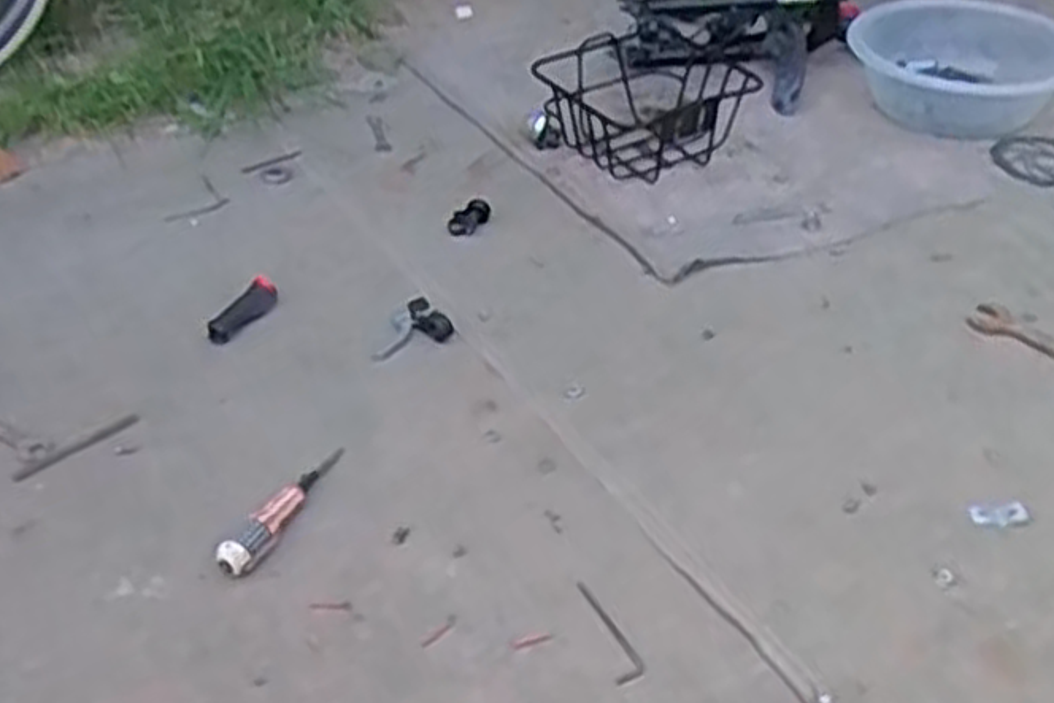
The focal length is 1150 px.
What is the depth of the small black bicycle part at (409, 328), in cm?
129.6
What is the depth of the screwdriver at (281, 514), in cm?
106.5
